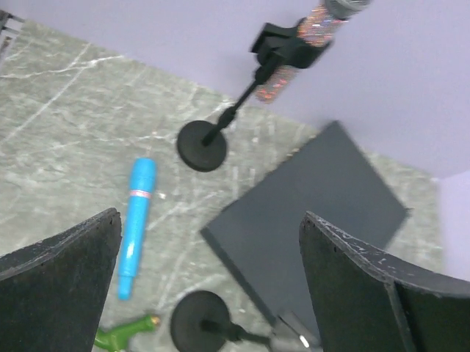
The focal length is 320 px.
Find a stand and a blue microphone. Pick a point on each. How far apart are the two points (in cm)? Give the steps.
Stand: at (281, 49), depth ≈ 36.7 cm
Blue microphone: at (145, 168), depth ≈ 55.5 cm
Offset in the image plane ≈ 24.4 cm
Depth offset = 55.5 − 36.7 = 18.8 cm
Distance = √(offset in the image plane² + depth offset²) = √(24.4² + 18.8²) = 30.8 cm
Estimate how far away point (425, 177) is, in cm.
92.9
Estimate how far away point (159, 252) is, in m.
0.558
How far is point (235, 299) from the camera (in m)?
0.587
